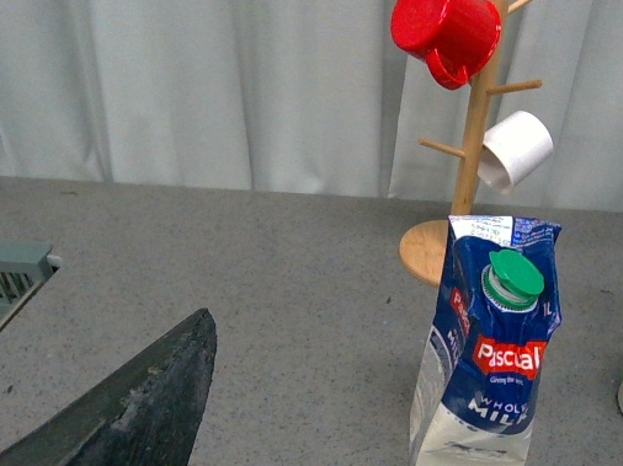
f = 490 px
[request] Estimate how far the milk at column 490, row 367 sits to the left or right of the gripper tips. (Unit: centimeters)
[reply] The sideways correction needed to align the end effector with the milk at column 490, row 367 is 5.2 cm to the right.
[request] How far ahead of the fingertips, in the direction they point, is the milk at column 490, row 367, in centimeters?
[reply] The approach-axis offset between the TCP and the milk at column 490, row 367 is 10.8 cm.
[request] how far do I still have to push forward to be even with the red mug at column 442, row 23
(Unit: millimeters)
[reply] Moving straight along its axis, the tool tip reaches the level of the red mug at column 442, row 23 after 340 mm.
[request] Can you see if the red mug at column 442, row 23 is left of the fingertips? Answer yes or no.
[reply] no
